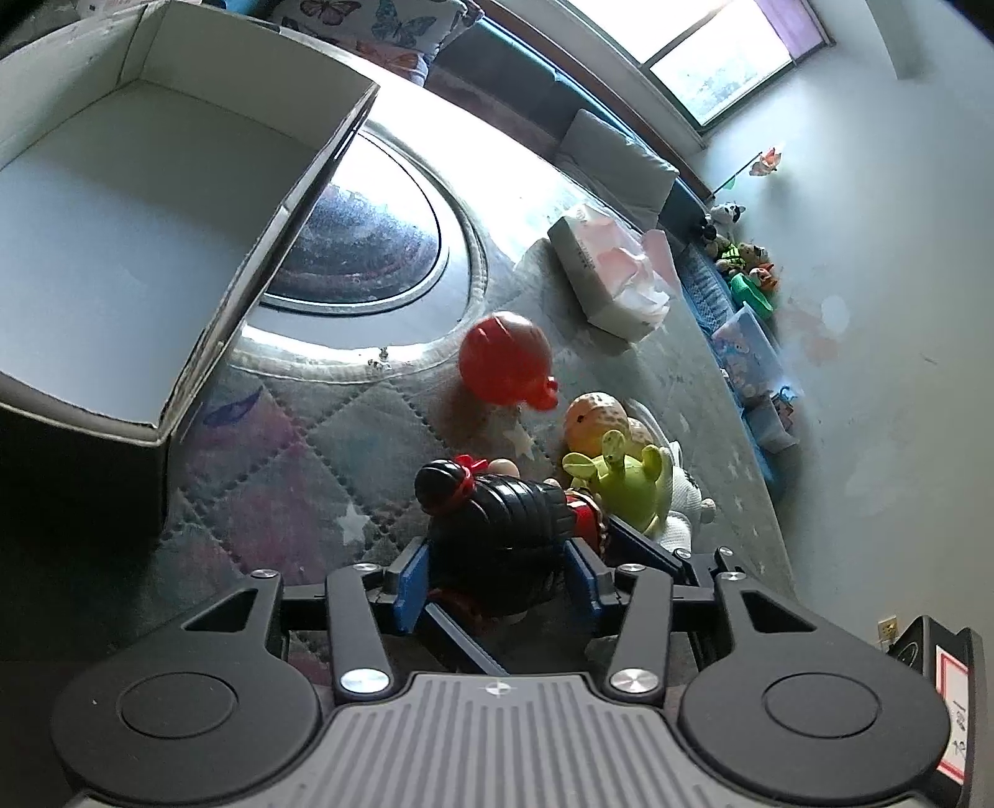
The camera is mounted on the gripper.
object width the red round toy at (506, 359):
48 millimeters
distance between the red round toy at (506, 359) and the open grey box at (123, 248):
195 millimeters
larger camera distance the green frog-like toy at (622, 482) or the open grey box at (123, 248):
the green frog-like toy
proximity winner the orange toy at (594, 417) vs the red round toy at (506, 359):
the red round toy
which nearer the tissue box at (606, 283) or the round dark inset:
the round dark inset
